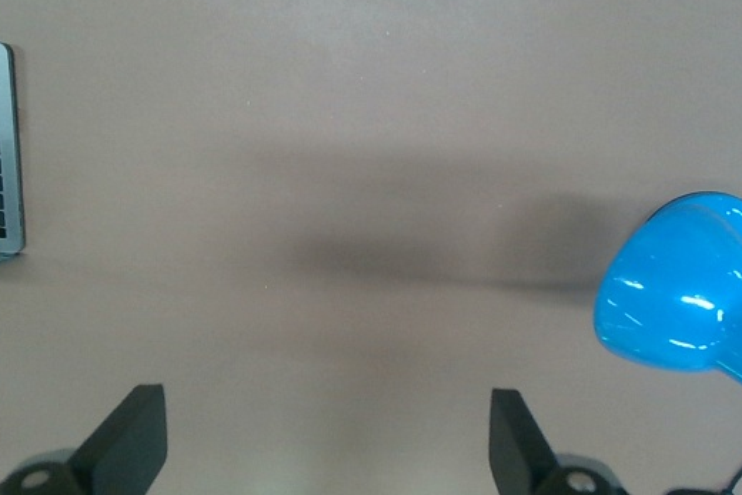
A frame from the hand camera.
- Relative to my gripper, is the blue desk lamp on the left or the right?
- Right
